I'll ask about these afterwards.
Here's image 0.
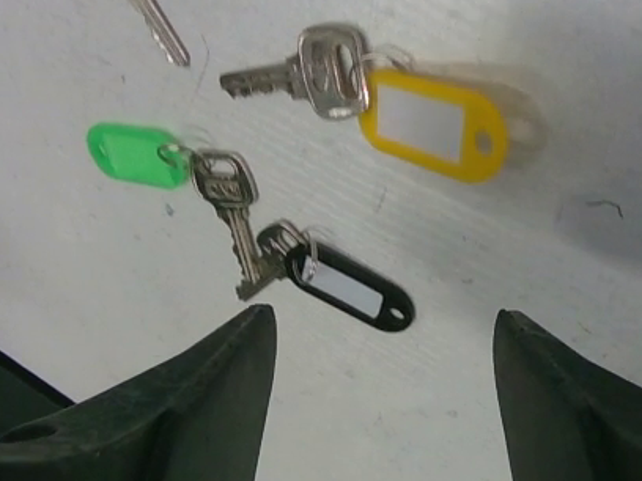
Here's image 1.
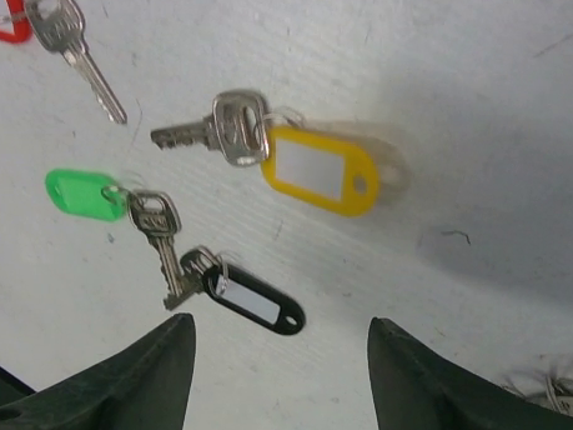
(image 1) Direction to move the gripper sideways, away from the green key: right.
